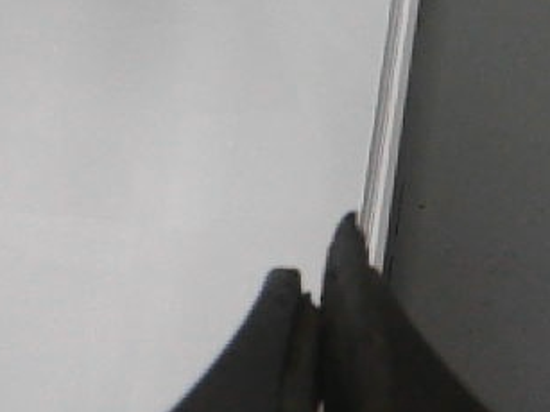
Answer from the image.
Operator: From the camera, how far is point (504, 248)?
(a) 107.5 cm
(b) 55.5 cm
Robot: (a)
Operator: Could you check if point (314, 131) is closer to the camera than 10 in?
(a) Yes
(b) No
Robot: (b)
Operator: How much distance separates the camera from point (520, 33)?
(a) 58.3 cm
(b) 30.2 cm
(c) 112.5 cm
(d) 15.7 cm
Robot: (c)
